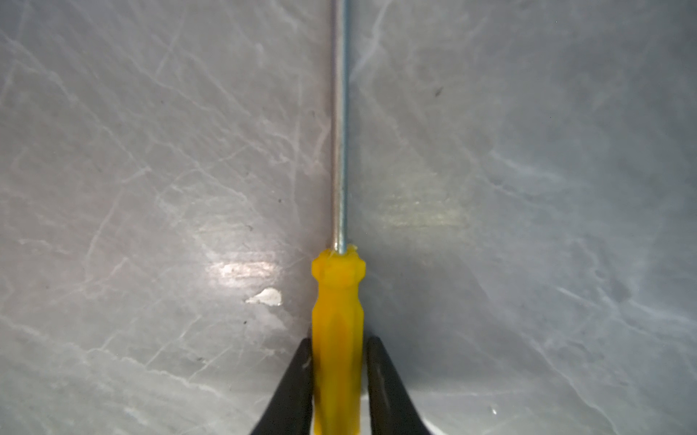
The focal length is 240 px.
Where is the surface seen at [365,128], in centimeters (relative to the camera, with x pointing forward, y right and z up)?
(7.8, 0.8, 2.5)

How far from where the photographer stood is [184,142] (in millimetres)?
80

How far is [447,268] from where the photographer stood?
0.089 m

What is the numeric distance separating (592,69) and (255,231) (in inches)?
4.61

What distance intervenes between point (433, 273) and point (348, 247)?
0.033m

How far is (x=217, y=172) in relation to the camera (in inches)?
3.23

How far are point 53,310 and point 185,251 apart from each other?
0.060 m

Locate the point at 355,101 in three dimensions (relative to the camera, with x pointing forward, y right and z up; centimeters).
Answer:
(7.7, 0.4, 3.2)

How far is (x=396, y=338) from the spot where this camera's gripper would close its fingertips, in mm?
23

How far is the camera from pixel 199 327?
9.6cm

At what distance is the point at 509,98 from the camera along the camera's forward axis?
0.076 m

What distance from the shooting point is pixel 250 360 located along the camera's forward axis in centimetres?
9.9

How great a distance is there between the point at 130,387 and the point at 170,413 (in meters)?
0.020

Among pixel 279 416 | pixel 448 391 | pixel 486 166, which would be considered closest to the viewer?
pixel 279 416

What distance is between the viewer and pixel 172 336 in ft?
0.317

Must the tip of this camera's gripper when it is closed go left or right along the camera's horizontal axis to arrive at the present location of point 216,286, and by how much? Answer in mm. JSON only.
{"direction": "left", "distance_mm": 46}

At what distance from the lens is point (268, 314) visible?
9.4 cm

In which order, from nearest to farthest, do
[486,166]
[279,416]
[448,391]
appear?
1. [279,416]
2. [486,166]
3. [448,391]

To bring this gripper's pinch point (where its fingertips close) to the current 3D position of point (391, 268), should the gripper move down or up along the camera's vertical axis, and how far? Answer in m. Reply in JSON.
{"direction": "up", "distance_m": 0.031}

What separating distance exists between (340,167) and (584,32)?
3.17 inches

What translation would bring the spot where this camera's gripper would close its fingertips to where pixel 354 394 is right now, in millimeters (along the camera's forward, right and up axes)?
(-11, 5, -8)

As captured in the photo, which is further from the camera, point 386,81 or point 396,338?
point 396,338

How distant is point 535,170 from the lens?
0.081 metres

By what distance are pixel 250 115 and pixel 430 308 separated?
90 mm

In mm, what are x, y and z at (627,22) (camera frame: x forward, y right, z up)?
(71, 83, 51)

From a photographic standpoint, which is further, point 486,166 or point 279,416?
point 486,166
